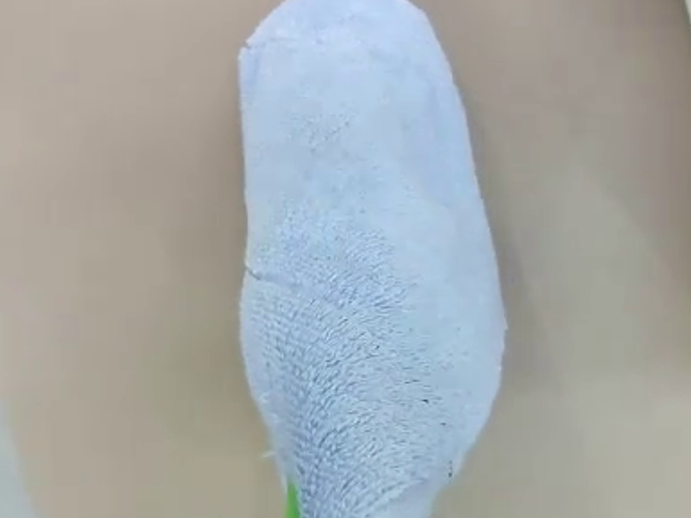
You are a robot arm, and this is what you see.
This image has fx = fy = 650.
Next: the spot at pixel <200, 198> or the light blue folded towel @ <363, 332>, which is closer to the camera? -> The light blue folded towel @ <363, 332> is closer to the camera.
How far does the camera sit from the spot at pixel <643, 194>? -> 278 mm from the camera.
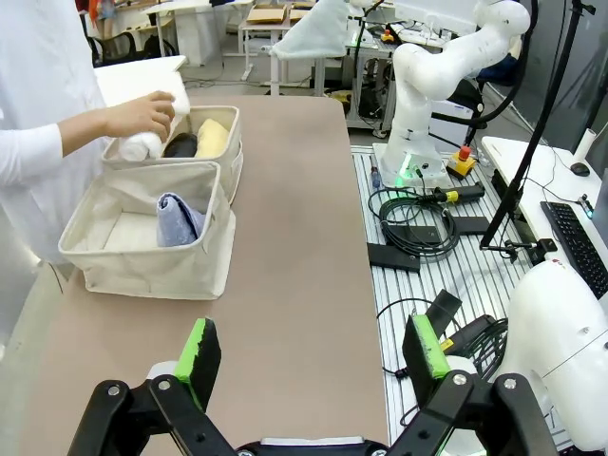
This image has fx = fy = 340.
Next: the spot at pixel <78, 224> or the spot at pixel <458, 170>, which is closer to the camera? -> The spot at pixel <78, 224> is closer to the camera.
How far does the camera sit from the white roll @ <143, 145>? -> 602 mm from the camera.
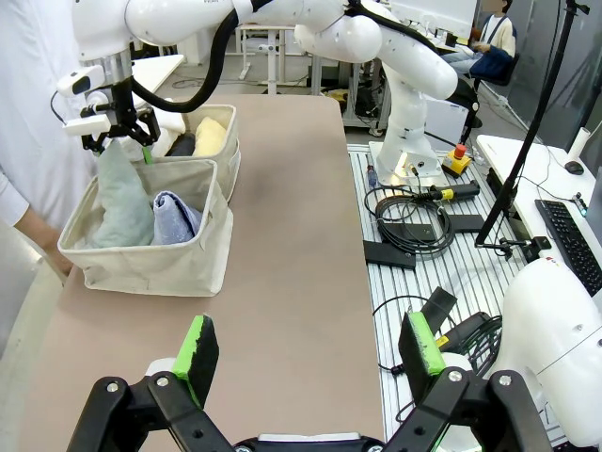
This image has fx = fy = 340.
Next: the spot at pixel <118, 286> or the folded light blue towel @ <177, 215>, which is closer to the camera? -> The folded light blue towel @ <177, 215> is closer to the camera.
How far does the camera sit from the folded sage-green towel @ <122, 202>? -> 557 mm from the camera.
